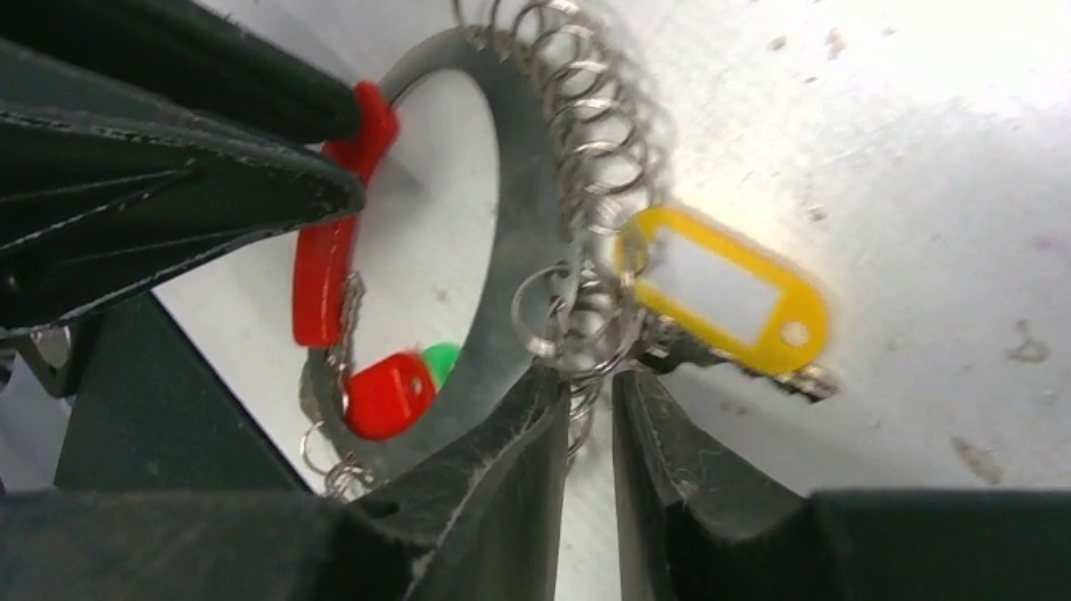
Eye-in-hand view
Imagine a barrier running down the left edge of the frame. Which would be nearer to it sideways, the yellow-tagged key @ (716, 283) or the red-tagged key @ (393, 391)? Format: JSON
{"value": "the red-tagged key"}

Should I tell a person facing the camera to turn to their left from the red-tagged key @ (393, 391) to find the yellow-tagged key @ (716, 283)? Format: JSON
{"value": "yes"}

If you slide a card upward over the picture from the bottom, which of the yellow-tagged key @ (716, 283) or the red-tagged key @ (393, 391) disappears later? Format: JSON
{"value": "the yellow-tagged key"}

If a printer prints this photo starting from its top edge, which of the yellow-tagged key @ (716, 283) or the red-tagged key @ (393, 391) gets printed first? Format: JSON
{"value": "the yellow-tagged key"}

